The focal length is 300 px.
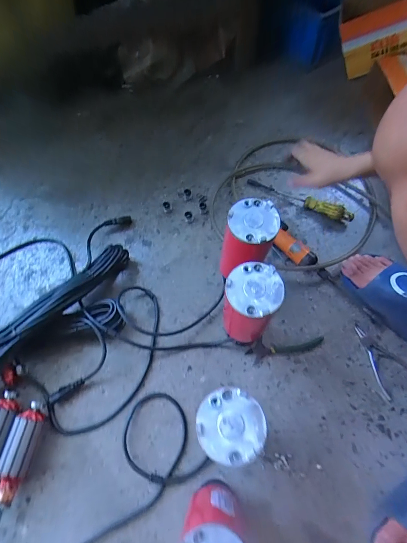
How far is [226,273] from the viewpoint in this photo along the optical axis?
1.782 ft

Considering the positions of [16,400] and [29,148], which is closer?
[16,400]

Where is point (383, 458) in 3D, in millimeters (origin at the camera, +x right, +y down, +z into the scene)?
(311, 321, 513)

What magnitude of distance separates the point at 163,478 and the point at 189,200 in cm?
58.6

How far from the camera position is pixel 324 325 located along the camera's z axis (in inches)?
23.91

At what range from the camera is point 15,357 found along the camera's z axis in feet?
1.91

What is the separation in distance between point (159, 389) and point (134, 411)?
2.30 inches

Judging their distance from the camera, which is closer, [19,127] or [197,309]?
[197,309]

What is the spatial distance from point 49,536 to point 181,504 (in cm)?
21.6

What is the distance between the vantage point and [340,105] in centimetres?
95.3

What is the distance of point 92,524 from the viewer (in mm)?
485

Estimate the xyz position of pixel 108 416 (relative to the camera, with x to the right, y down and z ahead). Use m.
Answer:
(-0.176, 0.268, 0.549)

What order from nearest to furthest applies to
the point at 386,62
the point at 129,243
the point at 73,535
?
the point at 73,535, the point at 129,243, the point at 386,62

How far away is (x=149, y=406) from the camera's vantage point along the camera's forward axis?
0.55 metres

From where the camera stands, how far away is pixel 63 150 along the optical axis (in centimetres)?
96.9

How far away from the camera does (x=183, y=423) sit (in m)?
0.54

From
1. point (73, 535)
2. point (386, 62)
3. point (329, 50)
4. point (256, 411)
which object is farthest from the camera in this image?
point (329, 50)

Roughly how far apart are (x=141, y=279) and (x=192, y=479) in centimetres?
38.7

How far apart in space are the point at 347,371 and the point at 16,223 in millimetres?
831

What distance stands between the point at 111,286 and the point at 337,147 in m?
0.71

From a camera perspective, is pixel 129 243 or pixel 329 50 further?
pixel 329 50

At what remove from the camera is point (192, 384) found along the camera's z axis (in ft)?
1.87

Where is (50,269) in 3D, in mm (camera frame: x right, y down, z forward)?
(-355, -5, 693)
